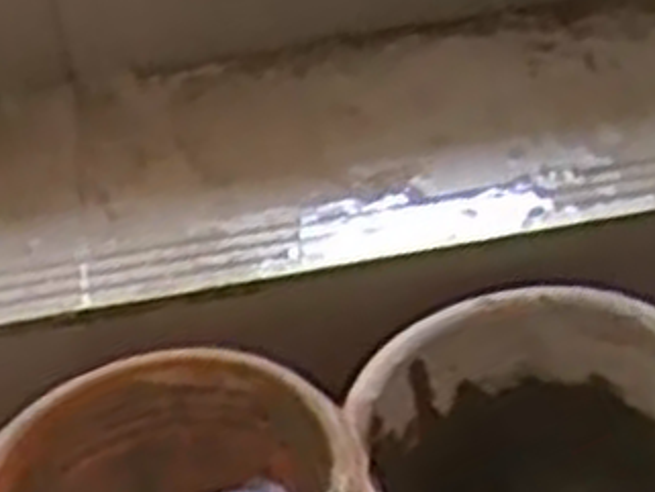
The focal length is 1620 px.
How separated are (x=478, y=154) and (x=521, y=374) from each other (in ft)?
0.548

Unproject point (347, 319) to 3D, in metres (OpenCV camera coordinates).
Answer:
(0.014, 0.051, 1.120)

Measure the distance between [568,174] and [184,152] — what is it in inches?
10.81

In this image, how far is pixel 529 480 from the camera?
1068 millimetres

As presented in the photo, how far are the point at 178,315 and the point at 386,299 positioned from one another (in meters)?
0.145

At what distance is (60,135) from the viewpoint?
123.5cm

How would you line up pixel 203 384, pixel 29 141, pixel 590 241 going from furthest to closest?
1. pixel 29 141
2. pixel 590 241
3. pixel 203 384

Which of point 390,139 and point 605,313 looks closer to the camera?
point 605,313

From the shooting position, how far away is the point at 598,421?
1.041 metres

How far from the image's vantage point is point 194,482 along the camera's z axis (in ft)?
3.487

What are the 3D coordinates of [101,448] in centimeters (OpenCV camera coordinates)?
(-14.5, 12.9, 103.5)

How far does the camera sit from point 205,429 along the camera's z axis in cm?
105.8

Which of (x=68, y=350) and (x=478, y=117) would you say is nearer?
(x=68, y=350)

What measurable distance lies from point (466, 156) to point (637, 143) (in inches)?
5.72

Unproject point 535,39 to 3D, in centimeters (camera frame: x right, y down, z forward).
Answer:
(15.8, -15.6, 123.7)

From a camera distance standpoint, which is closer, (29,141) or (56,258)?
(56,258)

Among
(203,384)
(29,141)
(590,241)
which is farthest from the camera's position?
(29,141)

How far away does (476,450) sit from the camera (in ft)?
3.506

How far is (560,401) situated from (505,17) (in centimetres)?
33.9

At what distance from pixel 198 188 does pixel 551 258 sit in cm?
25.4

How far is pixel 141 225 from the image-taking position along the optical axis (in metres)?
1.127

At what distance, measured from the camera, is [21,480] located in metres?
1.001

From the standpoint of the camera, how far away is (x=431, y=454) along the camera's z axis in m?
1.070
